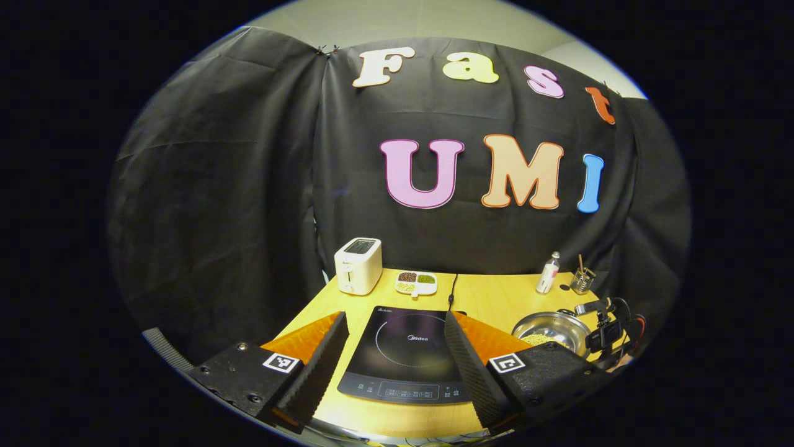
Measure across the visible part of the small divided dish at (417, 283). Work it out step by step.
Physical size ≈ 15.9 cm
Edges: (395, 283), (437, 286)
Size in pixels = sqrt((437 - 395)^2 + (286 - 283)^2) = 42 px
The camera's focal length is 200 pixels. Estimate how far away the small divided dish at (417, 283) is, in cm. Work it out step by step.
Depth = focal length * physical size / size in pixels = 200 * 15.9 / 42 = 75.7 cm
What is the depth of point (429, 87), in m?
0.636
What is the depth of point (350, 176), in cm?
81.6
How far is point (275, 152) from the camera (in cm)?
60.3
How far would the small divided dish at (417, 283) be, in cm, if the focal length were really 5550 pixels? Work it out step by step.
Depth = focal length * physical size / size in pixels = 5550 * 15.9 / 42 = 2101.1 cm
